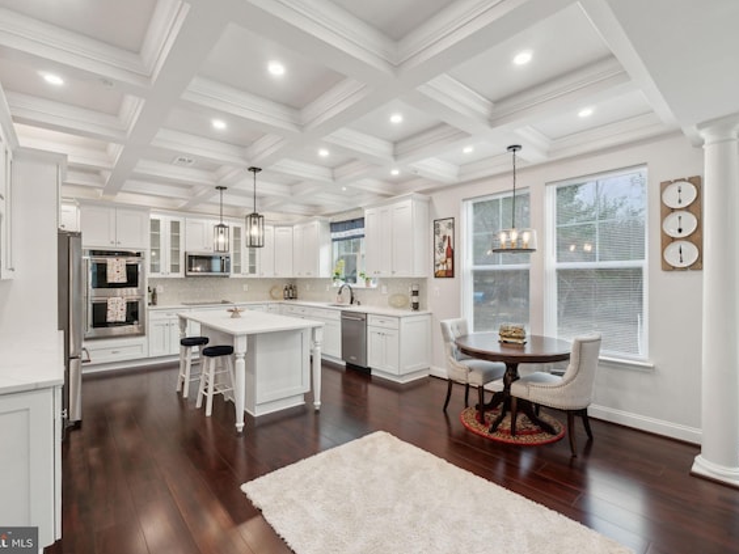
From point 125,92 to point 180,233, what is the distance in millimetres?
4077

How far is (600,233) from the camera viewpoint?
3.76 meters

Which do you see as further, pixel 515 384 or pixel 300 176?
pixel 300 176

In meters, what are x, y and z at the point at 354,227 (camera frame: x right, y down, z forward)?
(-0.26, -0.87, 6.54)

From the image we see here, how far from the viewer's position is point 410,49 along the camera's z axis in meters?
2.26

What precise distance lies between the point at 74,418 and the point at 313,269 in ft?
14.1

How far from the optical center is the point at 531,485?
247cm

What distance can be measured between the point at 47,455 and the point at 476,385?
9.98ft

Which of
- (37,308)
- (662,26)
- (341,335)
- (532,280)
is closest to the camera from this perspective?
(662,26)

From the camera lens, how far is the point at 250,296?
24.7 feet

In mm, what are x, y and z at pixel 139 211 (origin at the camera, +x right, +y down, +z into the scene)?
(-3516, -1003, 5690)

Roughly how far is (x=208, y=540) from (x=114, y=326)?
14.7 ft

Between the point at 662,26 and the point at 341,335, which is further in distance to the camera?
the point at 341,335

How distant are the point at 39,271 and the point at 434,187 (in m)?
4.35

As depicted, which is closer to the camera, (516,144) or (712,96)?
(712,96)

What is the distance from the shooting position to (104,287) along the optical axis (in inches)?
207

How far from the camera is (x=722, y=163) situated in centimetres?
257

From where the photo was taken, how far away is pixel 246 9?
1764 millimetres

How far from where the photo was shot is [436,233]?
205 inches

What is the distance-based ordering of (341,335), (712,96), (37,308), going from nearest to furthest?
(712,96), (37,308), (341,335)

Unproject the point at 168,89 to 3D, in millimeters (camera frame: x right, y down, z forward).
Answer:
(-1345, -1254, 2490)

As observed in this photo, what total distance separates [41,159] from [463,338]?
4.08 m

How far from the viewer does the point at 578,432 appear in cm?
337
